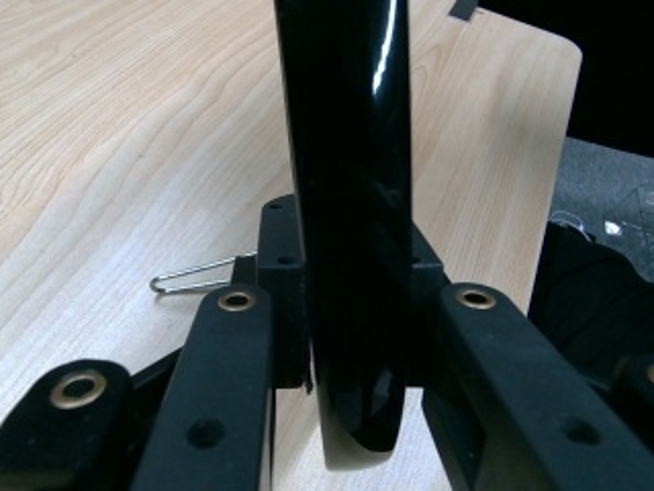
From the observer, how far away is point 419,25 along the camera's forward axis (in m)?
0.41

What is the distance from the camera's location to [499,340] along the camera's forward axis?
0.07m

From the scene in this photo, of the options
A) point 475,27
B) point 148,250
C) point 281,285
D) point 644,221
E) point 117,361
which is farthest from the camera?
point 644,221

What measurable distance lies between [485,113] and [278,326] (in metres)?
0.31

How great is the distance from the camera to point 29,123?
0.26 metres

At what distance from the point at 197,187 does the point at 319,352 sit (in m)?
0.20

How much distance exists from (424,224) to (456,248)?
23 millimetres

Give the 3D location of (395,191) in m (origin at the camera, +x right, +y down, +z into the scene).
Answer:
(0.010, -0.008, 0.067)

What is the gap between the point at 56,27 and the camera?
319 mm

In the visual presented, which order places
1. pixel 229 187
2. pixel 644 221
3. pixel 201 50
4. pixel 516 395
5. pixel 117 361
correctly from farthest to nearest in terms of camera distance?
pixel 644 221
pixel 201 50
pixel 229 187
pixel 117 361
pixel 516 395

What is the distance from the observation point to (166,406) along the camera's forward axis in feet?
0.18

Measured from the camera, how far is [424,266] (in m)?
0.09

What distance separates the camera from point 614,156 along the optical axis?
1443mm

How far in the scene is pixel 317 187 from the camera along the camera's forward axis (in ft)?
0.22

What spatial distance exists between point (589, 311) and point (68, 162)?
352 millimetres

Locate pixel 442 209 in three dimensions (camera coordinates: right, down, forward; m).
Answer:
(0.070, -0.022, 0.274)

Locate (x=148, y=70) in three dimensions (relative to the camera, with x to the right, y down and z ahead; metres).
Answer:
(-0.127, -0.124, 0.305)

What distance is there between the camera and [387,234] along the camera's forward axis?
0.225 feet

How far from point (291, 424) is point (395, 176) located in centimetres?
14.7

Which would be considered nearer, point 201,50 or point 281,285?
point 281,285

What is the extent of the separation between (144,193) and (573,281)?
0.30 metres

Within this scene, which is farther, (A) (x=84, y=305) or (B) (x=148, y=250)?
(B) (x=148, y=250)
